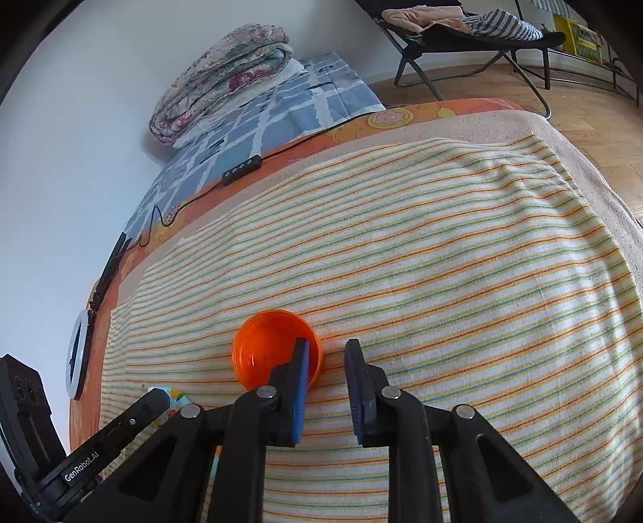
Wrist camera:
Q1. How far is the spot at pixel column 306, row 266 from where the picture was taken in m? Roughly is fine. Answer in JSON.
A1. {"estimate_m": 0.16}

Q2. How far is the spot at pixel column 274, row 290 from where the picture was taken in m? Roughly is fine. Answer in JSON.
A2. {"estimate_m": 0.17}

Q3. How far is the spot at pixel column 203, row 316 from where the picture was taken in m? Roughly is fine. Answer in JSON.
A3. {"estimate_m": 0.19}

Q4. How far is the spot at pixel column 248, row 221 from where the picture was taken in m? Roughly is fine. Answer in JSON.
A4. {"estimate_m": 0.21}

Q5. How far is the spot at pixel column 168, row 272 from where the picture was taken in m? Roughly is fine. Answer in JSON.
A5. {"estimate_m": 0.24}

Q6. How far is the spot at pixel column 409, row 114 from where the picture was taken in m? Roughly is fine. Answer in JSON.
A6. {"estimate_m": 0.25}

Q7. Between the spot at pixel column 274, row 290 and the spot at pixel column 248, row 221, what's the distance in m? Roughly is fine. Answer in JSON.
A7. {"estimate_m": 0.08}

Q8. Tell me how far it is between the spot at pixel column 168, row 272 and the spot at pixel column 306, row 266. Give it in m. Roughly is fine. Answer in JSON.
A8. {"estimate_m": 0.19}

